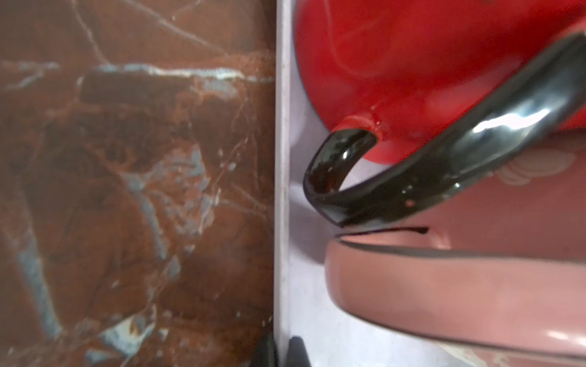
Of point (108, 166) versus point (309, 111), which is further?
point (309, 111)

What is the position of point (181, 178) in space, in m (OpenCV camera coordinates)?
(-0.036, -0.001, 0.089)

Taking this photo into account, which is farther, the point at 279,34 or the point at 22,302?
the point at 279,34

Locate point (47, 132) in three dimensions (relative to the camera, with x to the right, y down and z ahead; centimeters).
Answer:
(-6.7, -1.3, 7.5)

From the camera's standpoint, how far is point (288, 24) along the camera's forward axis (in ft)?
0.342

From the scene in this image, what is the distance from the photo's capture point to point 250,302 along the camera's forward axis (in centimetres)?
9.6

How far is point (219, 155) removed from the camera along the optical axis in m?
0.095

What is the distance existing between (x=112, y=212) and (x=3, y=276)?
0.092 ft

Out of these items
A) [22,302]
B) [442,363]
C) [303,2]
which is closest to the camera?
[22,302]

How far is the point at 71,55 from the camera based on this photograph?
0.259ft

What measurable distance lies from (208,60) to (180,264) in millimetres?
63

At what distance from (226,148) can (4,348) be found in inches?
3.00

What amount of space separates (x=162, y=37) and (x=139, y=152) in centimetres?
3.5

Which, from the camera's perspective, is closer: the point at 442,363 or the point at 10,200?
the point at 10,200

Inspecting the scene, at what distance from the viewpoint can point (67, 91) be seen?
0.078 meters

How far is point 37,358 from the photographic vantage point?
71 mm

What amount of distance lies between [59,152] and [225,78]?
5.3 centimetres

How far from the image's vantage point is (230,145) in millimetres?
97

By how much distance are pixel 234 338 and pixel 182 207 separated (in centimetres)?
4.5

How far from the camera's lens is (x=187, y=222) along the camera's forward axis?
0.293 ft

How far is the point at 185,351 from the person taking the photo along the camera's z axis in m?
0.087

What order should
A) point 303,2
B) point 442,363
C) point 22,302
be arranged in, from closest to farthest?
point 22,302 < point 303,2 < point 442,363

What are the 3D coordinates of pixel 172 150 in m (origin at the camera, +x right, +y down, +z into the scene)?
(-0.038, -0.010, 0.089)
